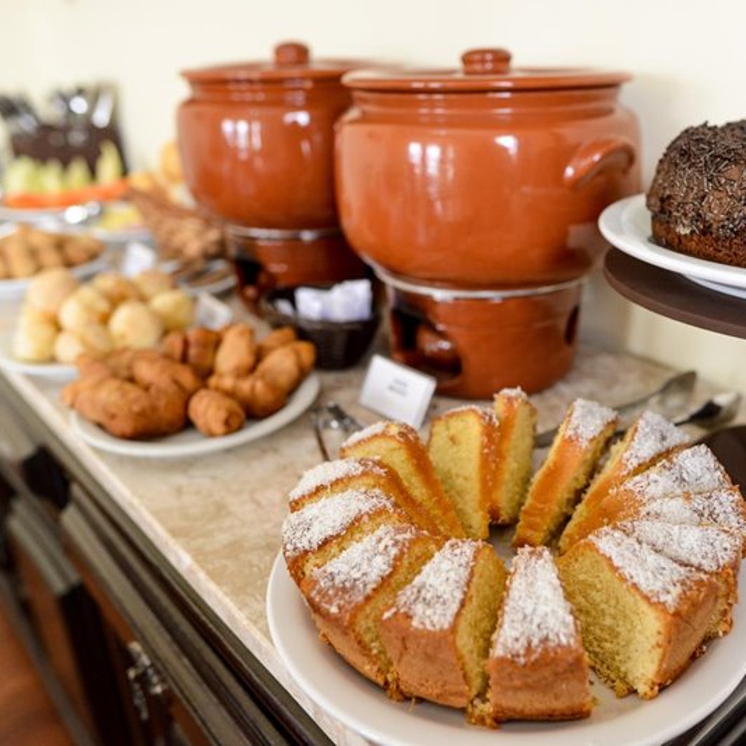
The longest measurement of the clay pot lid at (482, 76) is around 24 cm.
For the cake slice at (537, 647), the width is 5 cm.
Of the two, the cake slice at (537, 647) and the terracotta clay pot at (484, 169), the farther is the terracotta clay pot.
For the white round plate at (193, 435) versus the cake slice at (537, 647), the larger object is the white round plate.
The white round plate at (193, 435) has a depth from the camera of 100 cm.
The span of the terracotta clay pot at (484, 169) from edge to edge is 26 cm.
